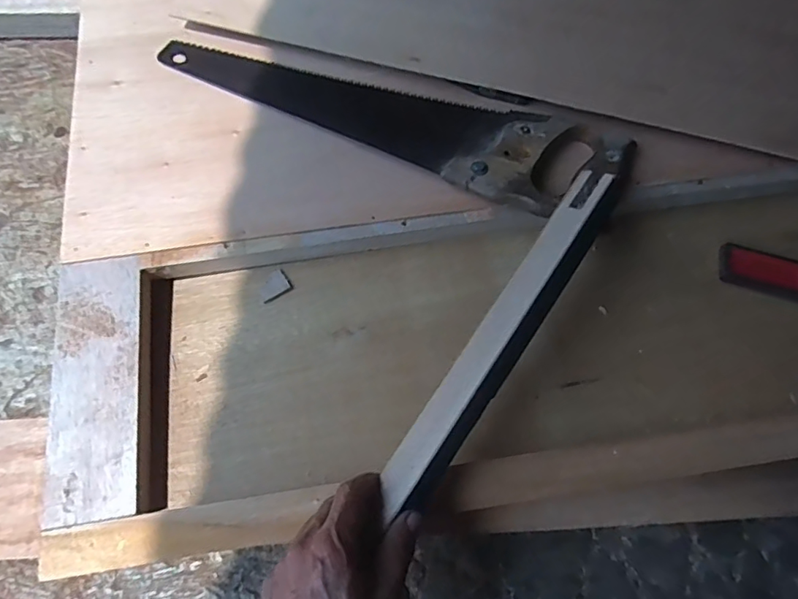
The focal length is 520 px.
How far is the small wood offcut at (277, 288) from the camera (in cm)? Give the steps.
Edge pixels: (261, 296), (290, 279)
Actual span ≈ 3.4 cm
Span in pixels = √((290 − 261)² + (296 − 279)²) = 34 px
Distance from the camera = focal length × actual span / span in pixels = 520 × 3.4 / 34 = 52.0 cm
